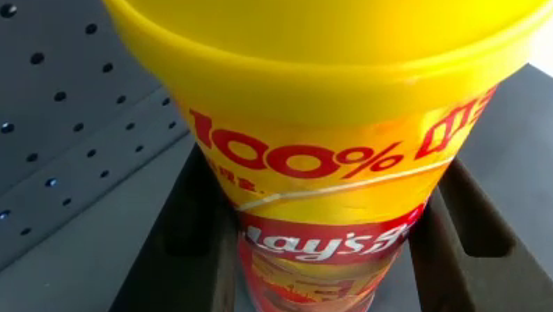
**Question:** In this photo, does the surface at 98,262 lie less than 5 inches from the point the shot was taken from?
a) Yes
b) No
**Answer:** b

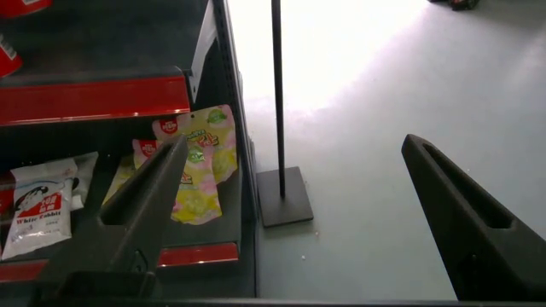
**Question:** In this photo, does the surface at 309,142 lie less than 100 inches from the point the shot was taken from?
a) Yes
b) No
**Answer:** a

